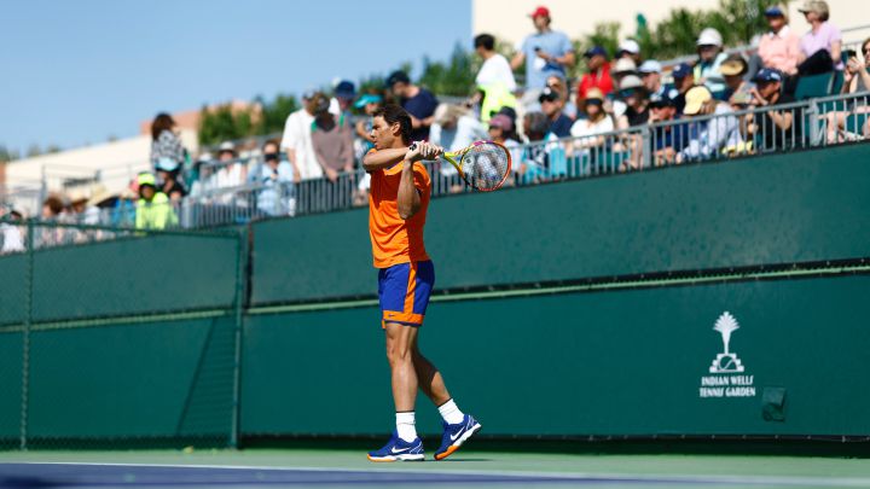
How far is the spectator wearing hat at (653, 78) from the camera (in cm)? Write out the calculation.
Edges: (648, 59), (655, 96)
Actual span ~ 35.2 cm
Apparent span = sqrt((655 - 648)**2 + (96 - 59)**2) = 38 px
Focal length ~ 1350 px
Depth = focal length * actual span / apparent span = 1350 * 35.2 / 38 = 1250.5 cm
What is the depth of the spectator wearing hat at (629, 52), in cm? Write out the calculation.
Edges: (636, 41), (636, 66)
Actual span ~ 26.6 cm
Apparent span = 66 - 41 = 25 px
Depth = focal length * actual span / apparent span = 1350 * 26.6 / 25 = 1436.4 cm
